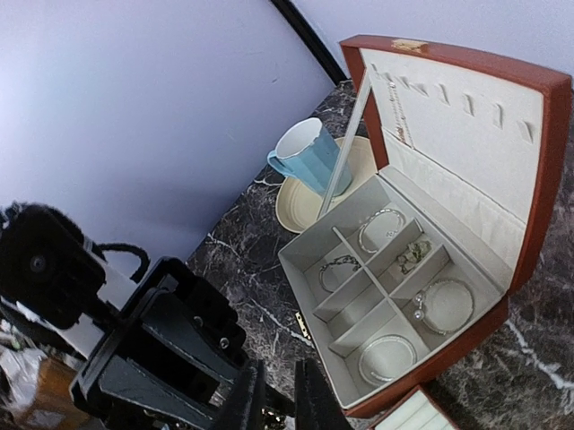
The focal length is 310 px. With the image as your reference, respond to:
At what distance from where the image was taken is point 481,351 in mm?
227

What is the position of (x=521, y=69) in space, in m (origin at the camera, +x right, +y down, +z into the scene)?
(0.125, -0.075, 0.111)

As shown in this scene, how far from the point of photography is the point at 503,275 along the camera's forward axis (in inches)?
8.03

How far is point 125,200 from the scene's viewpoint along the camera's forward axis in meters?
0.61

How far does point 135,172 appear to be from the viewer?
609 millimetres

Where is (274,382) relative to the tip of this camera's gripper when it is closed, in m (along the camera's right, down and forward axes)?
(-0.005, 0.161, 0.258)

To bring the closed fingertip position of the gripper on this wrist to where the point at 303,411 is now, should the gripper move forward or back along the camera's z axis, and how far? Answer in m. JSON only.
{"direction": "back", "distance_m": 0.025}

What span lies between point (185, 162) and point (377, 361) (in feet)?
1.82

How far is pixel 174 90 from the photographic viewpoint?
23.53 inches

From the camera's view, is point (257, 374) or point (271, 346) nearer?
point (257, 374)

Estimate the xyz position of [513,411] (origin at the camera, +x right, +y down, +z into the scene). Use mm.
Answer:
(203, 170, 173)

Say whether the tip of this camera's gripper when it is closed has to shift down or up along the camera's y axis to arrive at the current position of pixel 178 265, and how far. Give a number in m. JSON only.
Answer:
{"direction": "up", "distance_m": 0.023}

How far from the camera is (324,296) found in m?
0.38

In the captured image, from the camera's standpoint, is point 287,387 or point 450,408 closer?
point 450,408

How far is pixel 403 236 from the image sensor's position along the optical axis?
0.33 m

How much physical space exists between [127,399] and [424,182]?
1.021ft

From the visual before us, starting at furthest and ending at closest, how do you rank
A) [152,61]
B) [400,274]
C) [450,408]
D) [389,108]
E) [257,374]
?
[152,61] → [400,274] → [389,108] → [450,408] → [257,374]

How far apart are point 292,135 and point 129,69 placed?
380 mm

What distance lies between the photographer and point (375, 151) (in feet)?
1.18

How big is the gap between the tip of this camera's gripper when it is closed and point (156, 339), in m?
0.07

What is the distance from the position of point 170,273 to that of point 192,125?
21.41 inches

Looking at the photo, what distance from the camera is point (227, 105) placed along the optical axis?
2.187ft

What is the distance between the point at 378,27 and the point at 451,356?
59.3cm

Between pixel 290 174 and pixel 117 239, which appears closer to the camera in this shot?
pixel 290 174

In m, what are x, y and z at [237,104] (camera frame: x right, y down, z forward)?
(-0.095, -0.258, 0.677)

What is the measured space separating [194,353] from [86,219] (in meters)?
0.61

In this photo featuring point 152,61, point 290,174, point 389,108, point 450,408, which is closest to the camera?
point 450,408
